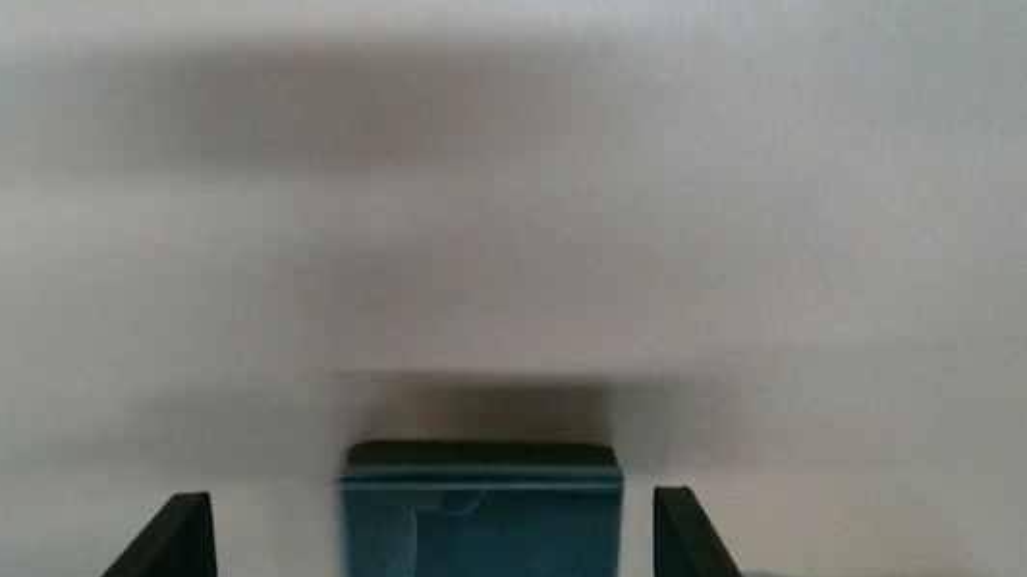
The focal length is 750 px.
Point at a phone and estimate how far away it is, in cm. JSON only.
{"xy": [483, 564], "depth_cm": 18.9}
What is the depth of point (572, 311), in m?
0.19
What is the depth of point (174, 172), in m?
0.18
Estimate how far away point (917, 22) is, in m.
0.17
